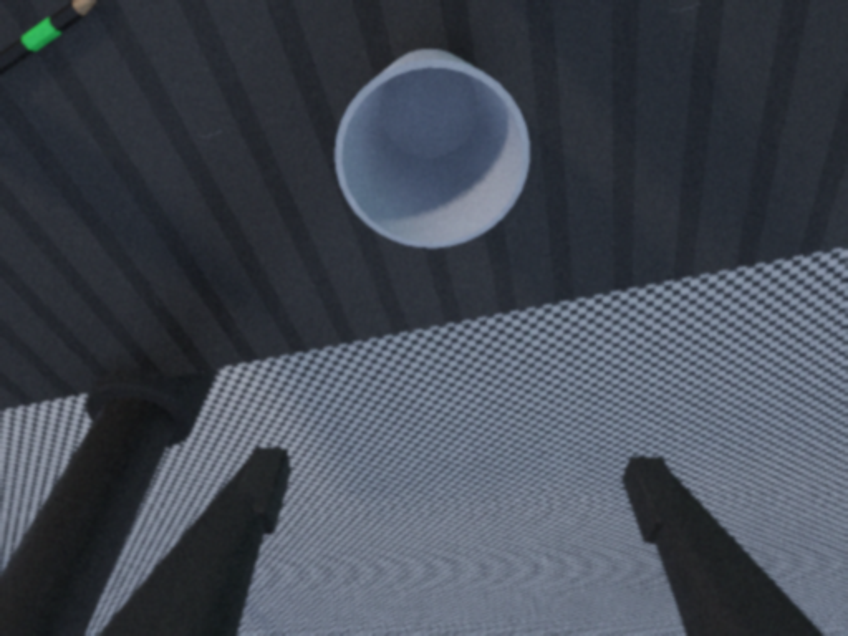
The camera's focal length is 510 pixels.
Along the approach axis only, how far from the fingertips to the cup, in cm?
23.7cm
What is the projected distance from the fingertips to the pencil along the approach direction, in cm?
22.4cm
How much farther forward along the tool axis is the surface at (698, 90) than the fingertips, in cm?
24.3cm
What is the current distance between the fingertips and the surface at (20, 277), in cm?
40.2cm
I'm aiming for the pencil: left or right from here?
left
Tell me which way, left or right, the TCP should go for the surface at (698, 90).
right
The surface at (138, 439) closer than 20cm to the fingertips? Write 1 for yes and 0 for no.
0
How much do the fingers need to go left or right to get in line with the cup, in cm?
left: 0.5cm
